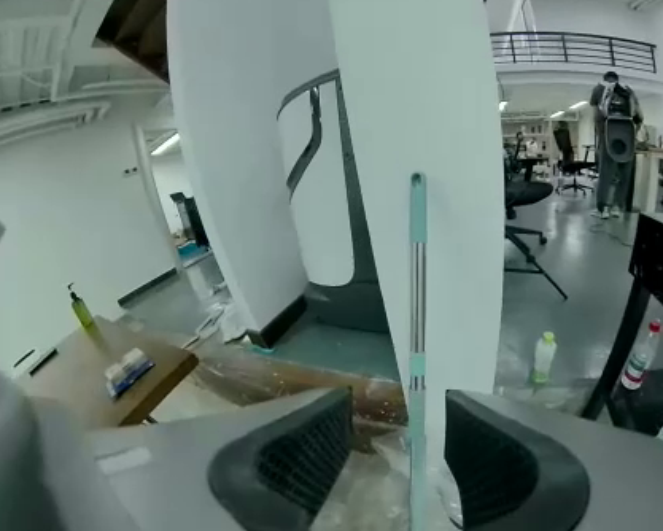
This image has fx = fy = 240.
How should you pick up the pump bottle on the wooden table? Grip it around the body rather than the pump, and keep it upright so it doesn't spill.
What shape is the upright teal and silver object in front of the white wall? It is a long, thin, straight pole with a rounded top.
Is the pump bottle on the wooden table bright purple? No, it's yellow-green.
distance from camera to the spot at (x=463, y=245)? [inches] Roughly 12.0 in.
camera to the spot at (x=417, y=321) distance pls
[inches] About 12.4 in from the camera.
